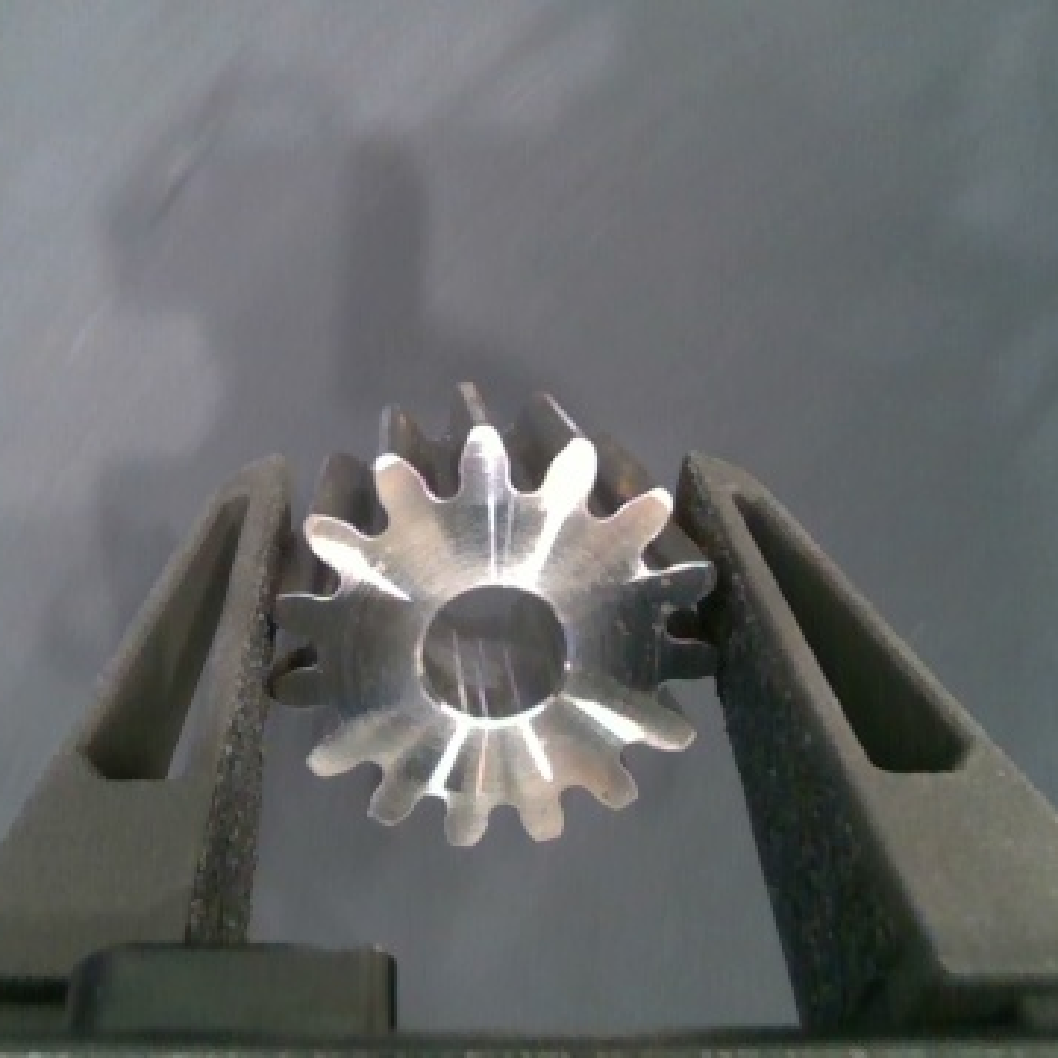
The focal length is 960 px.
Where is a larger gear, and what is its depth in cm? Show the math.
Position in the image: (501, 615)
Edge pixels: (444, 801), (563, 416)
Size in the image = sqrt((563 - 444)^2 + (801 - 416)^2) = 403 px
True size ≈ 4.4 cm
Distance = focal length * true size / size in the image = 960 * 4.4 / 403 = 10.5 cm
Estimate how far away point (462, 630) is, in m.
0.103
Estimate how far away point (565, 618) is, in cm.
10.0
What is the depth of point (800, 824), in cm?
8.3
